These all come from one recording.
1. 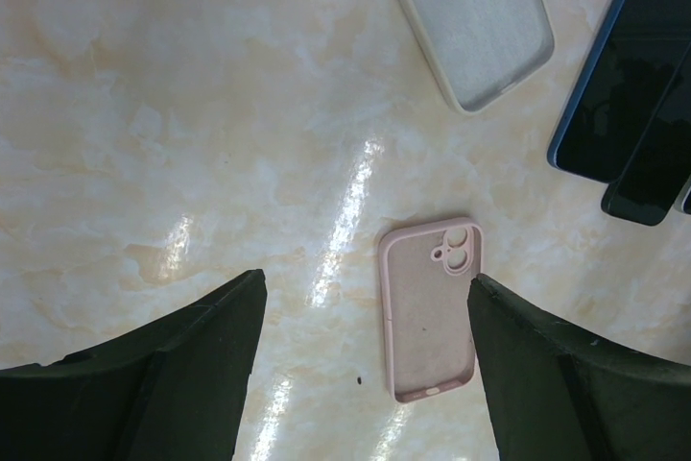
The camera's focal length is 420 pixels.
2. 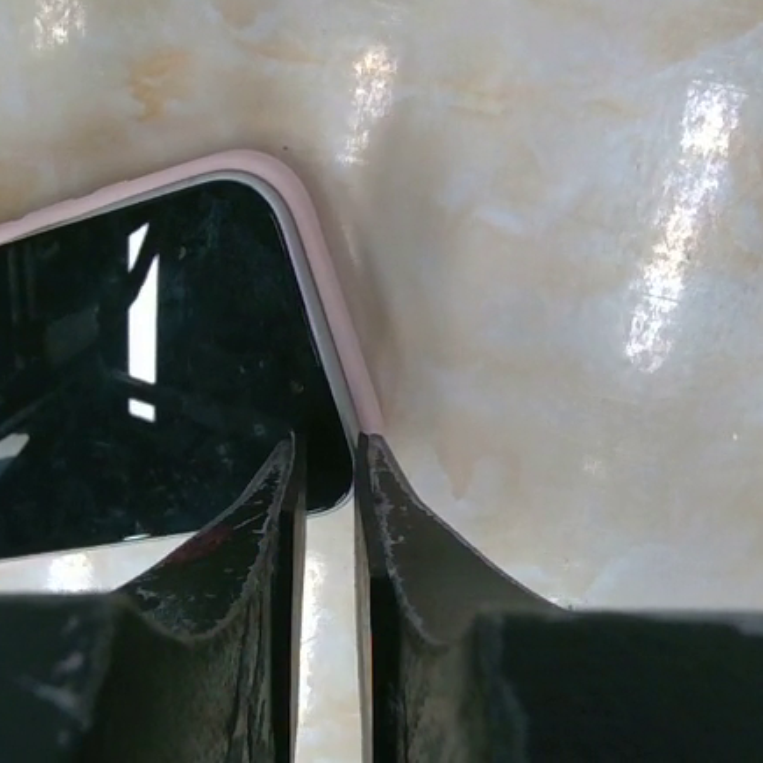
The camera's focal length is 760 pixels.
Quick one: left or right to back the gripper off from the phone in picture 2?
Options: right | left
right
